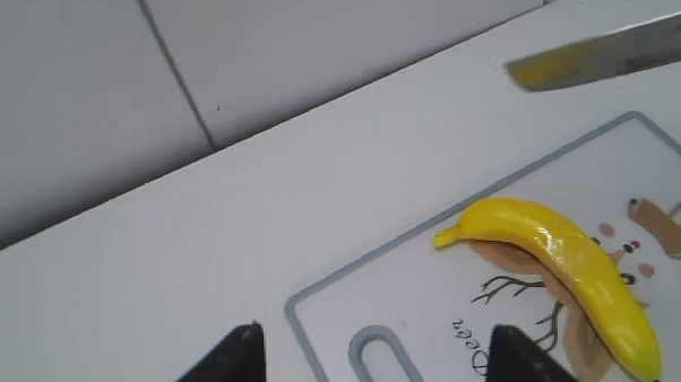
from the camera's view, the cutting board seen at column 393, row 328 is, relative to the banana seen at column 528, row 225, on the left.
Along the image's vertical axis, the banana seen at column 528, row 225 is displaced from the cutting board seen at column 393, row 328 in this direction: up.
